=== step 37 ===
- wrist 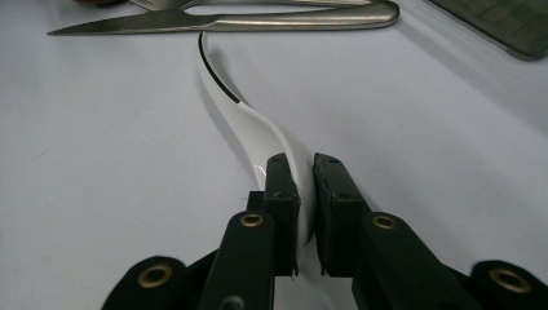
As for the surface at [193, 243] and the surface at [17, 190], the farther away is the surface at [17, 190].
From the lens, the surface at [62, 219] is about 0.128 m away.
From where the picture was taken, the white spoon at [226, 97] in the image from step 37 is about 0.133 m away.
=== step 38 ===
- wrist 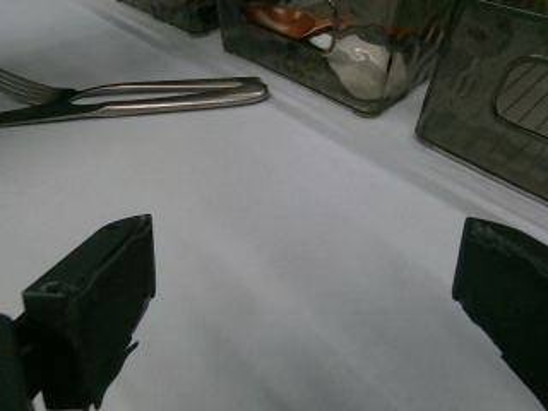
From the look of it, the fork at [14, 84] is 0.273 m from the camera.
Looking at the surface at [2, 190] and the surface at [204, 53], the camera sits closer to the surface at [2, 190].
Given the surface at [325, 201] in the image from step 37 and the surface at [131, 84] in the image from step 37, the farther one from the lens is the surface at [131, 84] in the image from step 37.
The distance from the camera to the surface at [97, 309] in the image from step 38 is 0.063 m.
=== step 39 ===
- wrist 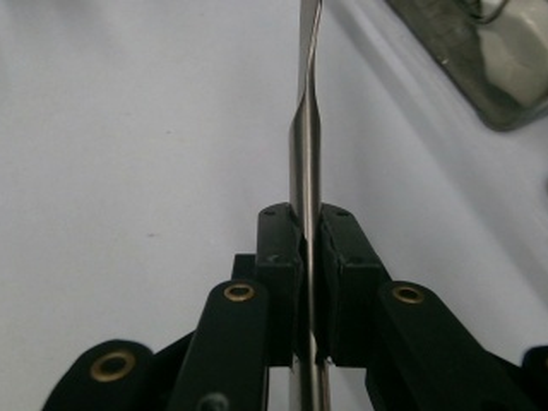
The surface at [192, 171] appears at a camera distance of 0.158 m.
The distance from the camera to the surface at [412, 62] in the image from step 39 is 0.180 m.
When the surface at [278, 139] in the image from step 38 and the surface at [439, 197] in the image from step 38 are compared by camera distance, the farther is the surface at [278, 139] in the image from step 38.
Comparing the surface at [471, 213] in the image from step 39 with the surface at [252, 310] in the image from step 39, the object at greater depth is the surface at [471, 213] in the image from step 39.
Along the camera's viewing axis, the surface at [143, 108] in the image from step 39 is 0.170 m out.
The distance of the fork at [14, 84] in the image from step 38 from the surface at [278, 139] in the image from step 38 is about 0.211 m.
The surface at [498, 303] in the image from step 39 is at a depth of 0.138 m.
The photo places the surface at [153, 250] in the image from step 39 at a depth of 0.145 m.
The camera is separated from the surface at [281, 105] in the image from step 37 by 0.144 m.
